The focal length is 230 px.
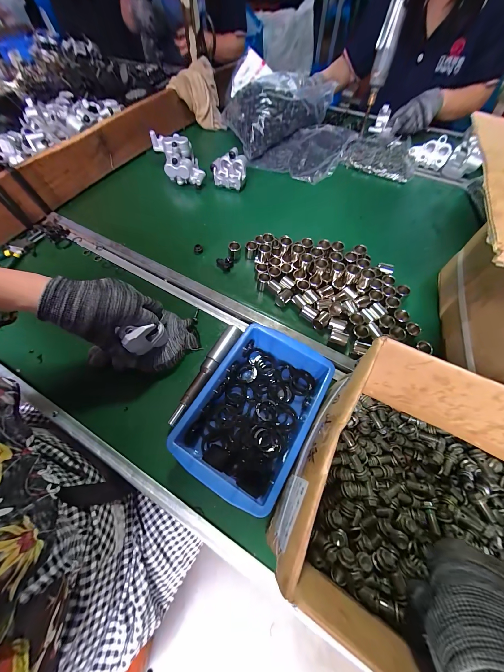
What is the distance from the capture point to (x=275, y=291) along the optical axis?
1.431 feet

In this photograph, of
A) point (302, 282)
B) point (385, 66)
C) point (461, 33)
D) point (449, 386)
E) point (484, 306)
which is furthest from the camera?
point (461, 33)

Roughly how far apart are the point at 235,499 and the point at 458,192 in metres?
0.870

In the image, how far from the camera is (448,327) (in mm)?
384

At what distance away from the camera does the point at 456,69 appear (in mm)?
694

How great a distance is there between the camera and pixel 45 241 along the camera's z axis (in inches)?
19.65

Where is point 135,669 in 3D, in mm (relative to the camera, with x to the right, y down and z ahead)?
(-295, 841, 589)

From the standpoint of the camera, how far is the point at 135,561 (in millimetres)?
328

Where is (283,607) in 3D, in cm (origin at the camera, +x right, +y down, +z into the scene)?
(10.7, 93.6, 80.5)

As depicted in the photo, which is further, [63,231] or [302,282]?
[63,231]

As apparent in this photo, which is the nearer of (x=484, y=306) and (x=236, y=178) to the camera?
(x=484, y=306)

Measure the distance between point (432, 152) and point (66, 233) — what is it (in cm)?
93.6

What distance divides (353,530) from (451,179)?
2.747 ft

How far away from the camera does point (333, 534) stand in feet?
0.763

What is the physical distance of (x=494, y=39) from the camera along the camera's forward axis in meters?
0.628

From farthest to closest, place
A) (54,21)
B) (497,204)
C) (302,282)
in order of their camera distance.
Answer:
1. (54,21)
2. (302,282)
3. (497,204)

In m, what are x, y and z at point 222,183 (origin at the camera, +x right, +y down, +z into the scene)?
(-0.074, -0.382, 0.584)

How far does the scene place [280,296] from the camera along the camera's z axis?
16.61 inches

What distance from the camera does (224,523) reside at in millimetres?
283

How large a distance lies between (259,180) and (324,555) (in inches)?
30.12

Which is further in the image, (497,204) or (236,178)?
(236,178)

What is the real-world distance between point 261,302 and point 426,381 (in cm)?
28.6

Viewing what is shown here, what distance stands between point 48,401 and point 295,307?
414mm
